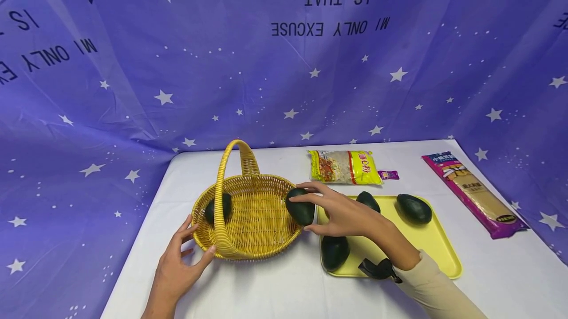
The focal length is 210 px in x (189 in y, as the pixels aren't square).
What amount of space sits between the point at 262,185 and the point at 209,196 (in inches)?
5.69

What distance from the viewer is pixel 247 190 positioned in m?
0.594

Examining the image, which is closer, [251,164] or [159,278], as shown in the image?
[159,278]

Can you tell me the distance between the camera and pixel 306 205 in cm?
42.7

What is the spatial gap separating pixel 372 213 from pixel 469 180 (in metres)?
0.438

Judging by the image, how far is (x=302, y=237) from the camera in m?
0.524

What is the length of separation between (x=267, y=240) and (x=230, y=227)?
0.335 ft

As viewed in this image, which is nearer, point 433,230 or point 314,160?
point 433,230

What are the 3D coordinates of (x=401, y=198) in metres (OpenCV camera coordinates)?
(0.300, 0.112, 0.538)

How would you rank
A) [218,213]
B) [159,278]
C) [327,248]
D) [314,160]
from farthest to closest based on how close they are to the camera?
[314,160] > [327,248] > [159,278] > [218,213]

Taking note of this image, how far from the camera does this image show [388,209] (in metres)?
0.570

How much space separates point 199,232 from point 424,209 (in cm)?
53.1

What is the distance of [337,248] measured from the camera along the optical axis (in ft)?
1.468

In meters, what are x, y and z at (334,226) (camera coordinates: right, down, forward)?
(0.092, 0.138, 0.386)

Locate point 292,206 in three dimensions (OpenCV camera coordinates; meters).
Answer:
(0.016, 0.107, 0.431)

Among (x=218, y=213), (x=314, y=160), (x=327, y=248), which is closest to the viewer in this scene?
(x=218, y=213)

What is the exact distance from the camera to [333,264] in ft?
1.438

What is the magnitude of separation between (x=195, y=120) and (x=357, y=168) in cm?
50.5

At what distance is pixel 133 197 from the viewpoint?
580 millimetres

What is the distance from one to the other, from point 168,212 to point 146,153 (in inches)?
7.47

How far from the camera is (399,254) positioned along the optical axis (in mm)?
343

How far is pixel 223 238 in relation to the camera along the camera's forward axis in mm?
314

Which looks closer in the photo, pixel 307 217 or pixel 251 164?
pixel 307 217
